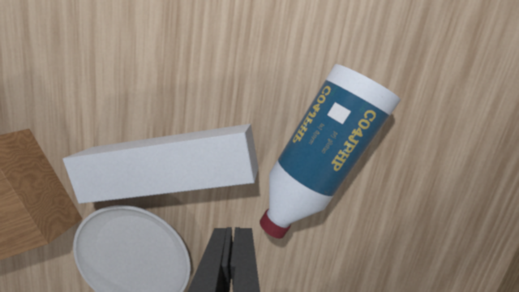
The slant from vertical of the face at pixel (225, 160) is 90 deg.
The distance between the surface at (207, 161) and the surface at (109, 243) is 19.5 cm.
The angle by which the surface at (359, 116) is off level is 3 deg.
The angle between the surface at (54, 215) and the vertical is 0 deg.
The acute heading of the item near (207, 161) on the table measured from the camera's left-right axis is 9 deg.
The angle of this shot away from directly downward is 16 deg.
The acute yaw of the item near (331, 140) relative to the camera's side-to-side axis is 61 deg.
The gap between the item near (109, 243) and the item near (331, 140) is 10.0 cm.
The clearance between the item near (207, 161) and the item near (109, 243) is 1.9 cm.
